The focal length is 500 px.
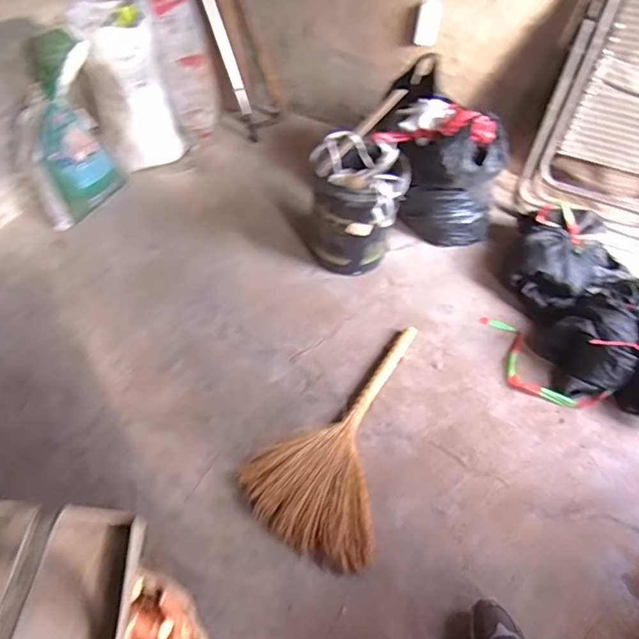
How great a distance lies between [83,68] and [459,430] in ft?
5.868

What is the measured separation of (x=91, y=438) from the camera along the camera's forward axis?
4.410 feet

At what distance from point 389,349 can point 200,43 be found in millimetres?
1538

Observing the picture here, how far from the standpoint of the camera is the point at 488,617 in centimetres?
106.1

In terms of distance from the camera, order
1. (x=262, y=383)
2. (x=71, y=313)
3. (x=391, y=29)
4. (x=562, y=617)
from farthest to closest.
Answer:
(x=391, y=29) > (x=71, y=313) > (x=262, y=383) > (x=562, y=617)

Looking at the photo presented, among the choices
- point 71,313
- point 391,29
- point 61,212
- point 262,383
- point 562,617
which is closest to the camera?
point 562,617

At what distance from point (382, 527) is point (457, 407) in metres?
0.432

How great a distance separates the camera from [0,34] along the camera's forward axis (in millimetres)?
1614

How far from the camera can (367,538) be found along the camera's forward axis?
1.188m

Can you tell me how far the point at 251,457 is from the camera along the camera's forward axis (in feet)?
4.429

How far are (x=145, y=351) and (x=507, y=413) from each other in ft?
3.715

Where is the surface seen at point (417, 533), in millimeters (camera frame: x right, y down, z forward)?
(239, 522, 1227)

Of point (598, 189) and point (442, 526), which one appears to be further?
point (598, 189)

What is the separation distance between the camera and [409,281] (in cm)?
184.9

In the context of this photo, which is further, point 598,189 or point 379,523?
point 598,189

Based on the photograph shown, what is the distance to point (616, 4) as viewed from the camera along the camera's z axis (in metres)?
1.635

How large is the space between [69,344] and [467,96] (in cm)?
180.2

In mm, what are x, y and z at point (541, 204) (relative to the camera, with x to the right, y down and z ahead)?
(896, -463, 2032)

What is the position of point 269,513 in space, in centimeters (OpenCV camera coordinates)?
(-12.3, 47.5, 123.3)

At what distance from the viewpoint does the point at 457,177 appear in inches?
65.33

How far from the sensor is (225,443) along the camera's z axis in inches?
53.90

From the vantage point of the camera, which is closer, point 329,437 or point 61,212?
point 329,437

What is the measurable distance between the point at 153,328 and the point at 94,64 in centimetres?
98.9
